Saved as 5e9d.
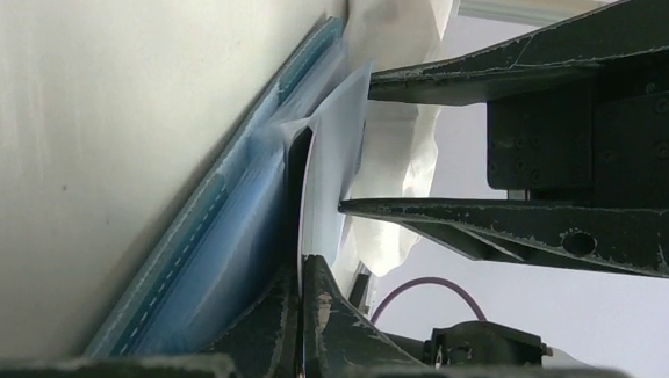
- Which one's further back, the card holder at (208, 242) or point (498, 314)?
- Point (498, 314)
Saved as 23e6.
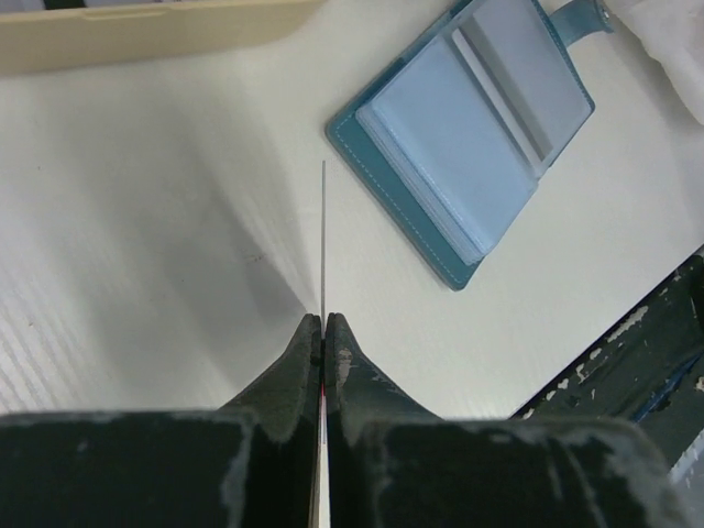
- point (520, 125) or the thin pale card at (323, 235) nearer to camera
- The thin pale card at (323, 235)
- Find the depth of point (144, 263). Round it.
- Approx. 17 cm
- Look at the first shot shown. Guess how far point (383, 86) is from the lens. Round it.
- Approx. 19 cm
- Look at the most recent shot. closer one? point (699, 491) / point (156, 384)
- Point (156, 384)
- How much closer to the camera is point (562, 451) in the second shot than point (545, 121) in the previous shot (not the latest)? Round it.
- 17 cm
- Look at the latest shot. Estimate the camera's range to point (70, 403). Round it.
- Approx. 16 cm
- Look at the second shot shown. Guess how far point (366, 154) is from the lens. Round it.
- Approx. 21 cm
